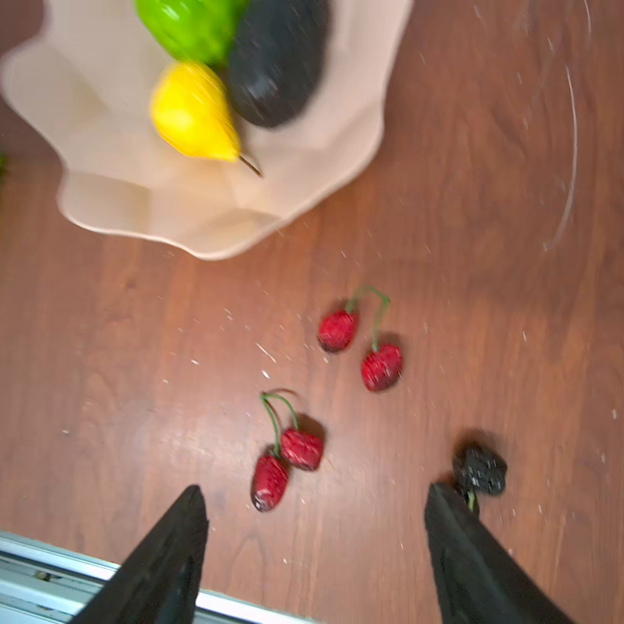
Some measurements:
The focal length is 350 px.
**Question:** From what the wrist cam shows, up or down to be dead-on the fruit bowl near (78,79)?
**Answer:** Up

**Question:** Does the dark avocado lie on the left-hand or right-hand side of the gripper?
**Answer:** Left

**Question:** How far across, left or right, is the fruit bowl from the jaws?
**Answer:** Left: 16.3cm

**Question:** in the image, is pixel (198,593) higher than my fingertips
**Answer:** No

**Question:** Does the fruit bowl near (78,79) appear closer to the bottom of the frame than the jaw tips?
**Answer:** No

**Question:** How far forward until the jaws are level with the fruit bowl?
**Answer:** 22.4cm

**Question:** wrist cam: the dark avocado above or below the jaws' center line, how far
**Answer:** Up: 12.2cm

